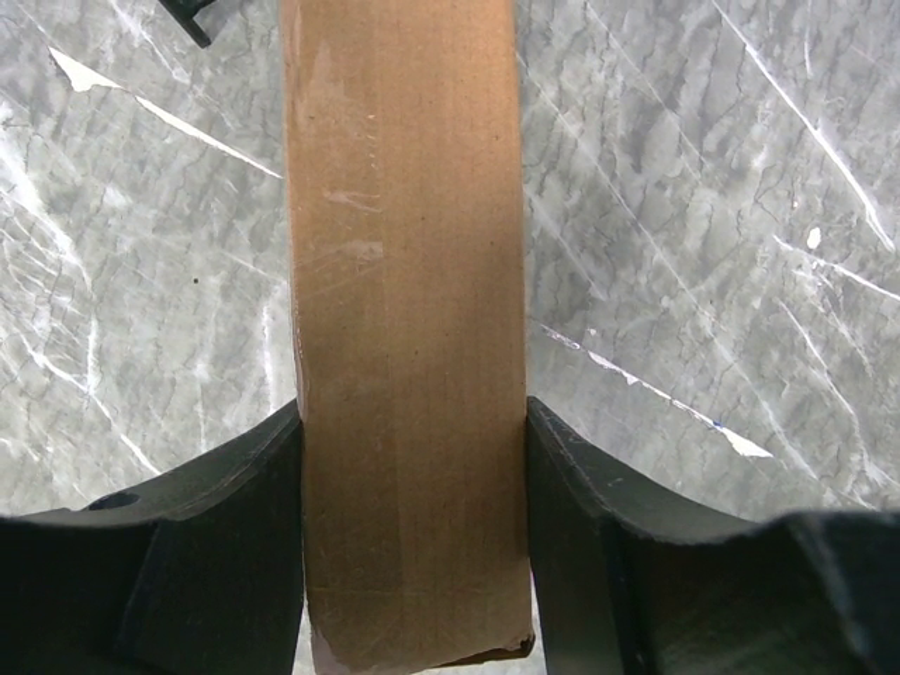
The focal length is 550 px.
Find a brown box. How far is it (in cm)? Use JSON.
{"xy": [401, 97], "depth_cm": 11.9}
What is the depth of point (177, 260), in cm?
21.5
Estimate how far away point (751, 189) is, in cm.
21.7
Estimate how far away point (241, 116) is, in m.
0.212
